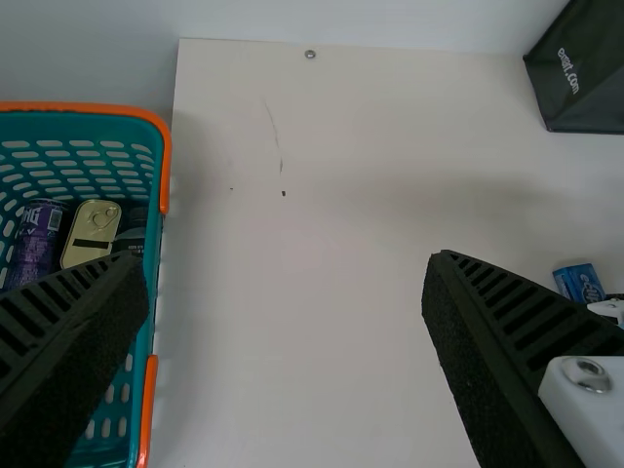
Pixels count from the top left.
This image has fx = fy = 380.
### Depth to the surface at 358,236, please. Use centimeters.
The depth is 42.2 centimeters.

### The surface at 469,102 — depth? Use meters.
Somewhere near 0.509 meters.

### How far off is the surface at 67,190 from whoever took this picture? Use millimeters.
Roughly 505 millimeters from the viewpoint.

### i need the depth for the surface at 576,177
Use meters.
The depth is 0.484 meters.

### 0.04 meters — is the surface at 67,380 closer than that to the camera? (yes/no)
No

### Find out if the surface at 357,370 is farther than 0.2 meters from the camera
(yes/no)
Yes

